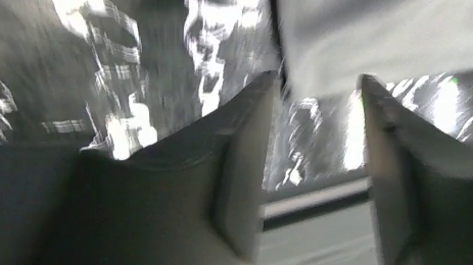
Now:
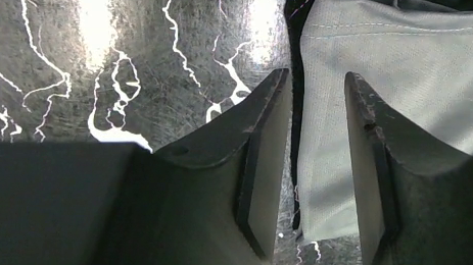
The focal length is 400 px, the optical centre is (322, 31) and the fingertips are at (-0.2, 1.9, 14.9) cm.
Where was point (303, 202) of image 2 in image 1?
[289, 33]
